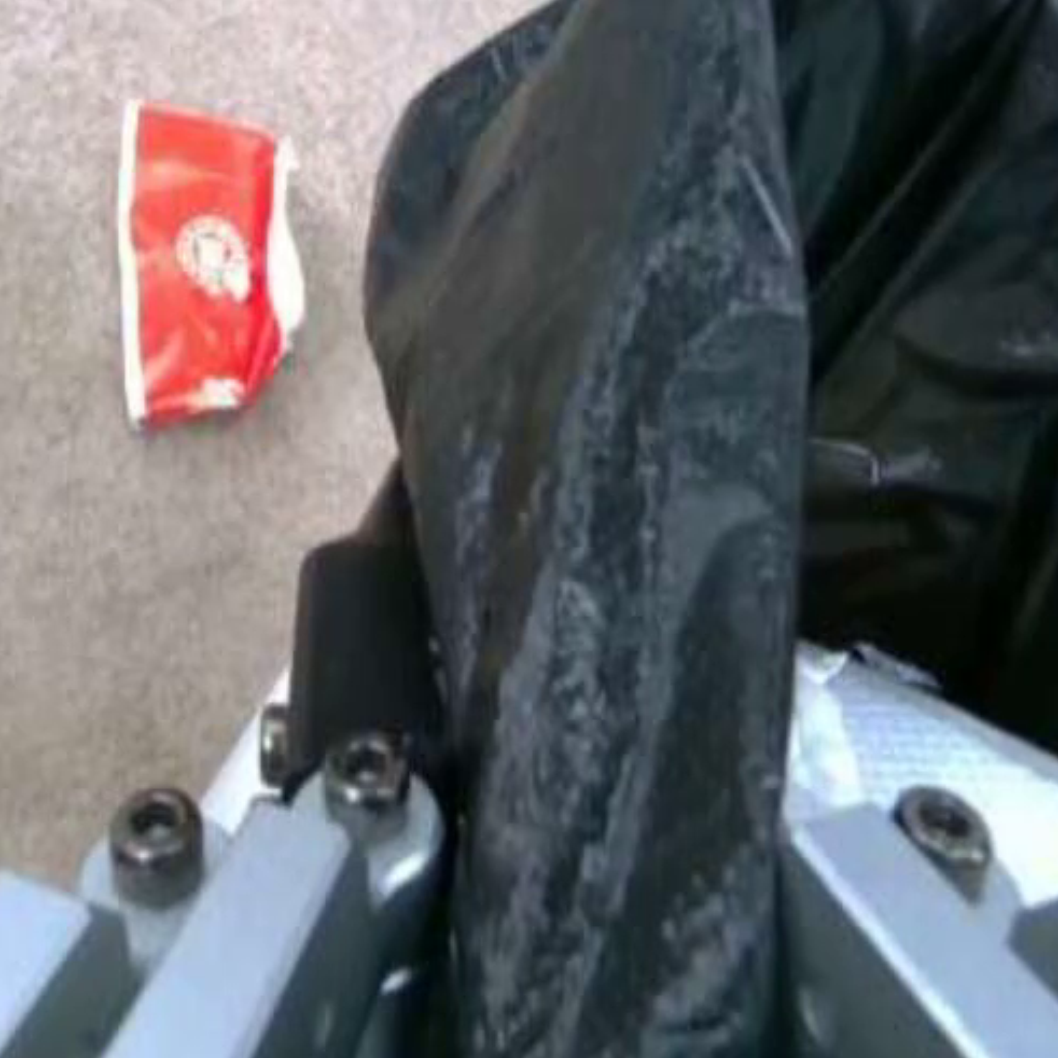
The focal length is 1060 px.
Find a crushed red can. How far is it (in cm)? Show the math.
Location: (207, 257)
Edges: (122, 264), (296, 258)
Span in the image = sqrt((296 - 122)^2 + (264 - 258)^2) = 174 px
True span ≈ 9.3 cm
Depth = focal length * true span / span in the image = 1060 * 9.3 / 174 = 56.7 cm
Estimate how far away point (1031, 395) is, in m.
0.197
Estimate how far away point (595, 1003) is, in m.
0.076
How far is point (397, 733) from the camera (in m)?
0.096
